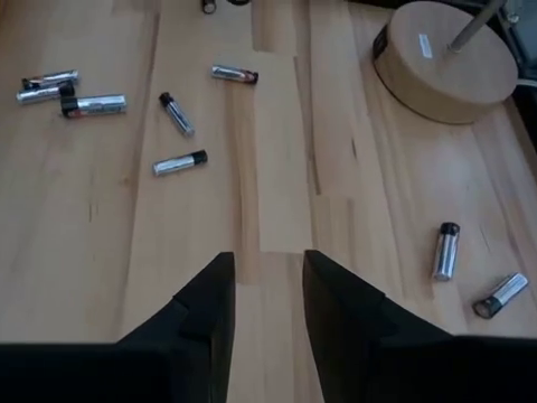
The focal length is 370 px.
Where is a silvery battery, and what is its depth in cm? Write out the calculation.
Location: (448, 244)
Opposite edges: (441, 280), (451, 223)
Size in the image = √((451 - 441)² + (280 - 223)²) = 58 px
Physical size ≈ 4.8 cm
Distance = focal length × physical size / size in the image = 370 × 4.8 / 58 = 30.6 cm
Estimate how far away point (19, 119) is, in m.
0.282
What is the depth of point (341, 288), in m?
0.079
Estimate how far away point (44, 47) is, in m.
0.316
